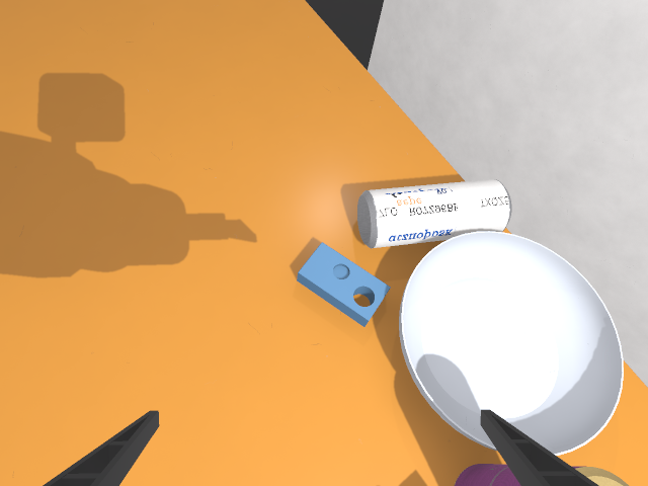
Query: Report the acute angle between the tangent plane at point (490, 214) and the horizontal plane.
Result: 42 deg
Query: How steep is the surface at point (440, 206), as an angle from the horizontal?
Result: 16 deg
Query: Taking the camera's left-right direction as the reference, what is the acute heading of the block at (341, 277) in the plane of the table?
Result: 34 deg
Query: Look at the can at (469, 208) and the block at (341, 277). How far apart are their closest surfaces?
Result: 22 mm
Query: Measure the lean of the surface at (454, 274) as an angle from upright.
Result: 59 deg
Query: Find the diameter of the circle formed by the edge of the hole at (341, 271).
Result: 15 mm
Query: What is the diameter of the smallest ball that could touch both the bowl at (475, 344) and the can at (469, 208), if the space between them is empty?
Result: 8 mm
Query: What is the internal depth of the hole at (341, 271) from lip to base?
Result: 4 mm
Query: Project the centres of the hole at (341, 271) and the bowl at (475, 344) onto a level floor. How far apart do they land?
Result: 143 mm
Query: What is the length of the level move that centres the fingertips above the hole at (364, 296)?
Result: 125 mm
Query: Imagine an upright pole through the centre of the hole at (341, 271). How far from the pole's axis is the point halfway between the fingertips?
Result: 139 mm
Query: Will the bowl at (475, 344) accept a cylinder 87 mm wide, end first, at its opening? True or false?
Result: True
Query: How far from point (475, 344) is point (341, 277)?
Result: 129 mm
